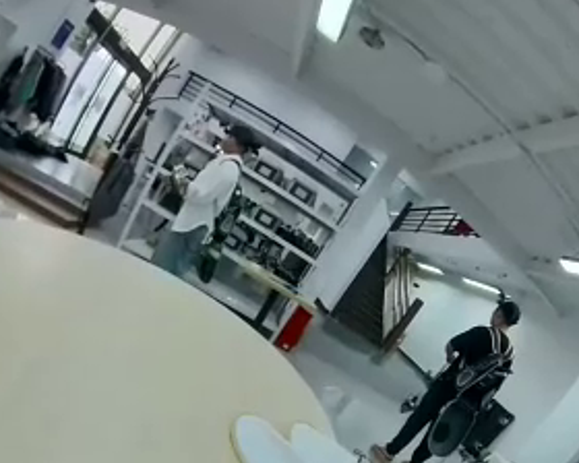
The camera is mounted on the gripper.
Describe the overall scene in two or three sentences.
The view is tilted and shows a bright, white-walled indoor space that looks like a shop or studio, with a pale rounded surface filling the lower left. A person in a white top stands by white shelves full of dark items, and another person in dark clothes and a cap stands at the right carrying bags. Clothes hang near a window at the upper left, and strip lights run along the white ceiling.
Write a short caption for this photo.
Two people in a bright, shop-like room
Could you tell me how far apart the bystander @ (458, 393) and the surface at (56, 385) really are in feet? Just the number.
8.0
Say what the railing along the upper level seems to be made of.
Dark-painted metal
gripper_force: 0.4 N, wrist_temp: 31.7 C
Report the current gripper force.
0.4 N
